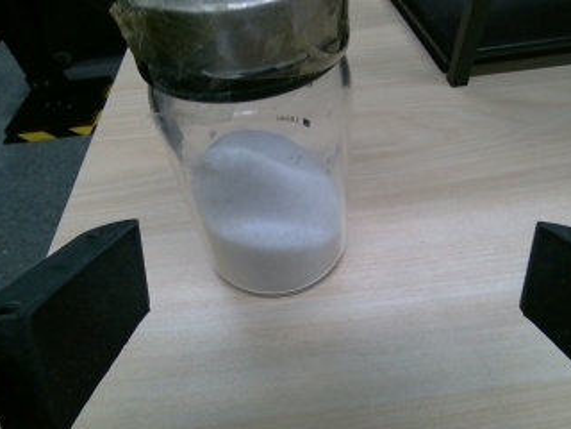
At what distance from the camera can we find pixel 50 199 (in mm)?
1220

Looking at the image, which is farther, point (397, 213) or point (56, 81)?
point (56, 81)

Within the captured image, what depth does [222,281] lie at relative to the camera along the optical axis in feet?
0.674

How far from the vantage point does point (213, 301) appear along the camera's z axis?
198 millimetres

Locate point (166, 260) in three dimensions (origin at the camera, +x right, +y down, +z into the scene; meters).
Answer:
(-0.066, 0.025, 0.218)

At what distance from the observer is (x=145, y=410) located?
0.166m

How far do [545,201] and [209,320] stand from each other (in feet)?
0.655

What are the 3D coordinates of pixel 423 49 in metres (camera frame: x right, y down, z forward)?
(0.129, -0.153, 0.355)

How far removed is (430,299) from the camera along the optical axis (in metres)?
0.186

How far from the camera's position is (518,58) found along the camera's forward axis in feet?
1.038

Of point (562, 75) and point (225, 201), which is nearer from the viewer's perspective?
point (225, 201)

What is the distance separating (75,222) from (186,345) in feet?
0.391

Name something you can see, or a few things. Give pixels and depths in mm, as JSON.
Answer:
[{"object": "white-powder jar", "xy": [264, 179], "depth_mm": 137}]

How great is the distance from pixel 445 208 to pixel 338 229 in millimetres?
82

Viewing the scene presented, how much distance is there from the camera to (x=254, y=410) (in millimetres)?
162

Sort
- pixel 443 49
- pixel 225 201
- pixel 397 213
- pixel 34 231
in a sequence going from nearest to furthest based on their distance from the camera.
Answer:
pixel 225 201, pixel 397 213, pixel 443 49, pixel 34 231

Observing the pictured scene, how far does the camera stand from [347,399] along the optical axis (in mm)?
160

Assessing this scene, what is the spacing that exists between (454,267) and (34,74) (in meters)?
1.704
